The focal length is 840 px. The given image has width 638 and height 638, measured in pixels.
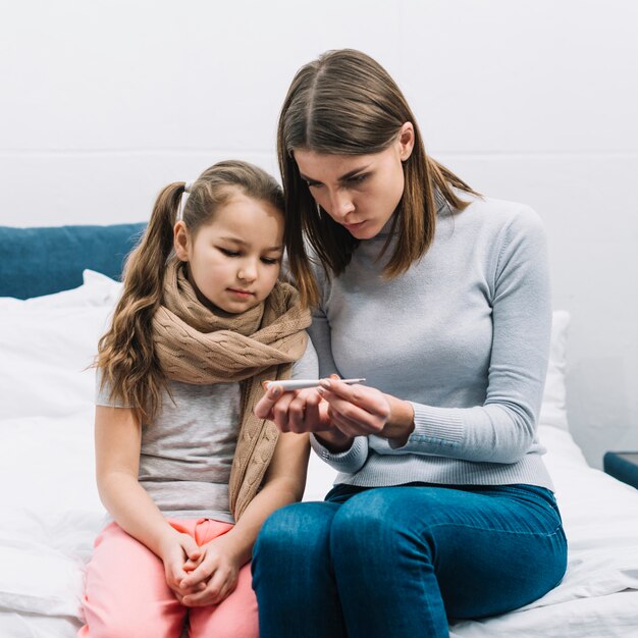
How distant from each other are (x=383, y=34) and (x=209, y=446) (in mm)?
1447

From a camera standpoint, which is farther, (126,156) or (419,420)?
(126,156)

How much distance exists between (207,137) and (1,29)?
1.99ft

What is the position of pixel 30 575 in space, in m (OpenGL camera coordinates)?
(-0.40, -0.36, -1.18)

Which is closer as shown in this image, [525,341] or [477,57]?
[525,341]

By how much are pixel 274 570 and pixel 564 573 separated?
17.4 inches

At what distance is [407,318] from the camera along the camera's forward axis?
52.1 inches

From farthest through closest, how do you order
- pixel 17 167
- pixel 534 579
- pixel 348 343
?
pixel 17 167 → pixel 348 343 → pixel 534 579

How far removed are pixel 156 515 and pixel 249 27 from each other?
1.53 meters

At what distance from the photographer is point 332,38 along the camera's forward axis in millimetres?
2324

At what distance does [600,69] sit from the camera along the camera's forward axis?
239 cm

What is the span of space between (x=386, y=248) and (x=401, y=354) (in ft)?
0.58

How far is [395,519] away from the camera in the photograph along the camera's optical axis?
1.05 meters

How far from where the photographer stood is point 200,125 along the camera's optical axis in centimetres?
233

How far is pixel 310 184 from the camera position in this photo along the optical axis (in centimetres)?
128

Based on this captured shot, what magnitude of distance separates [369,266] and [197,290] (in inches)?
11.1

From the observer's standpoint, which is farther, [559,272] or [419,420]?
[559,272]

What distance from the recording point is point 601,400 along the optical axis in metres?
2.50

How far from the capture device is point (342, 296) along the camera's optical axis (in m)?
1.38

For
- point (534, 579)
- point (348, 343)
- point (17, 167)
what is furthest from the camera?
point (17, 167)

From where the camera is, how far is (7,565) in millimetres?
1188

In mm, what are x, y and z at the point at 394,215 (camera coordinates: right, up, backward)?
(121, 165, -1343)

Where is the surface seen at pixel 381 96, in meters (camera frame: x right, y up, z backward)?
(0.09, 0.32, -1.22)
